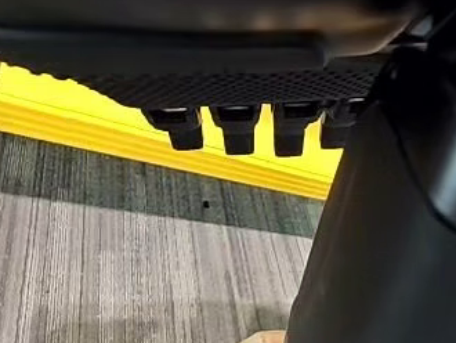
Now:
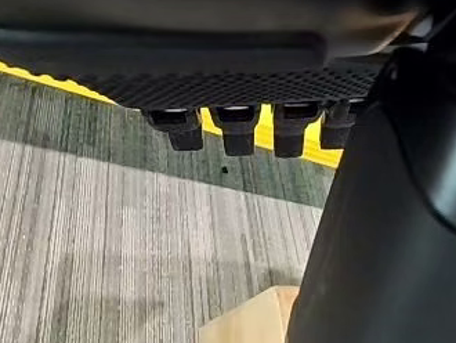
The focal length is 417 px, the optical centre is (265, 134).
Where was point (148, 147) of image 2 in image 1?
[126, 186]
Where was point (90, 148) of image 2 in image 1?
[65, 191]
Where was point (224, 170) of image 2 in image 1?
[205, 205]
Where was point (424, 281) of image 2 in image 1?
on the gripper
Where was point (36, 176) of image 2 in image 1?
[7, 225]
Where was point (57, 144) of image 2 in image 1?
[30, 190]
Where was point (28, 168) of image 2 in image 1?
out of view
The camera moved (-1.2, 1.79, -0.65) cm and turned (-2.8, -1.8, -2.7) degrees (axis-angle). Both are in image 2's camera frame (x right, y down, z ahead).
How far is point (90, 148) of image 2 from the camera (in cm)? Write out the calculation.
In image 1: (65, 191)
Lens distortion: small
Without the rotation = (65, 191) rotated by (2.8, 1.8, 2.7) degrees = (80, 161)
Parallax in y = 161 - 148 = 13 px
Pixels from centre = 161 - 134 = 27 px
Depth = (focal length * move down - pixels from centre * move ahead) / parallax = (417 * 1.79 - 27 * (-0.65)) / 13 = (746.43 - (-17.55)) / 13 = 763.98 / 13 = 58.8 cm
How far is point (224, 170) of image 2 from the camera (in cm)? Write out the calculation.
In image 1: (205, 205)
Lens distortion: small
Without the rotation = (205, 205) rotated by (2.8, 1.8, 2.7) degrees = (216, 181)
Parallax in y = 181 - 170 = 11 px
Pixels from centre = 181 - 134 = 47 px
Depth = (focal length * move down - pixels from centre * move ahead) / parallax = (417 * 1.79 - 47 * (-0.65)) / 11 = (746.43 - (-30.55)) / 11 = 776.98 / 11 = 70.6 cm
